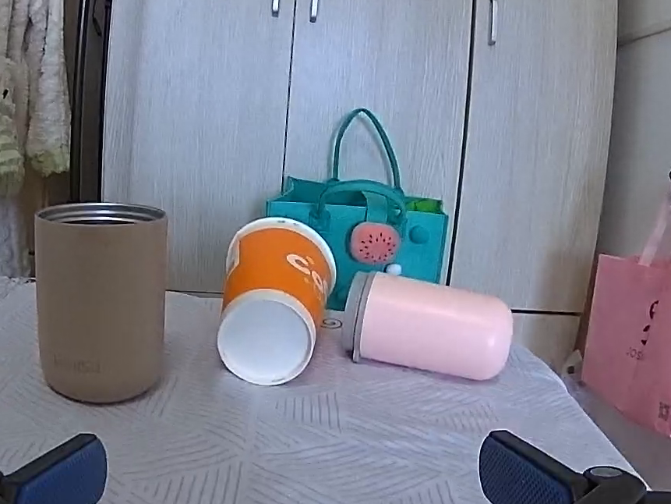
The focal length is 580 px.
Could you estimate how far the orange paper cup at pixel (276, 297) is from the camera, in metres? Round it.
0.34 metres

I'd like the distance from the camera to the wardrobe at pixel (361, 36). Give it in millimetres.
1012 millimetres

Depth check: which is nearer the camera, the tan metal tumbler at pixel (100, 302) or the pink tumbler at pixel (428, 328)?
the tan metal tumbler

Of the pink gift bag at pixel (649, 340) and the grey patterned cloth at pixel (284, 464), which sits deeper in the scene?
the pink gift bag

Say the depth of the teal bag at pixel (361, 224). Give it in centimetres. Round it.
90 centimetres

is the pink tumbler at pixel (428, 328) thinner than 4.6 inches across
yes

